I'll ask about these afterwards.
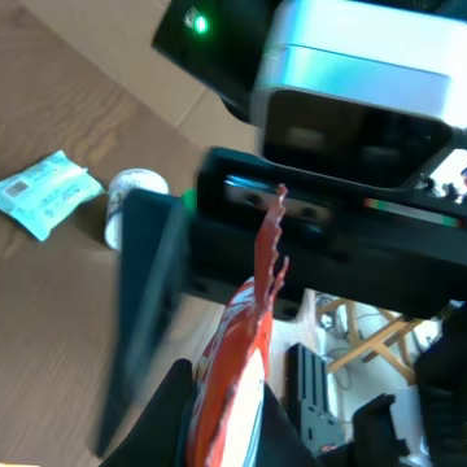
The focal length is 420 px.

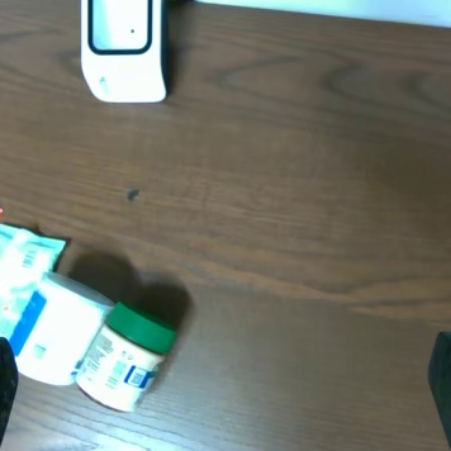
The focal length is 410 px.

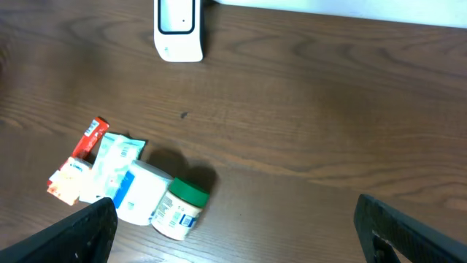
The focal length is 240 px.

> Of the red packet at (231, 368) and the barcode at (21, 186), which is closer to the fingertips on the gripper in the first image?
red packet
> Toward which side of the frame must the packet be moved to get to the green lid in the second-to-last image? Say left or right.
right
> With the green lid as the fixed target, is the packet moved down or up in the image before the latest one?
down
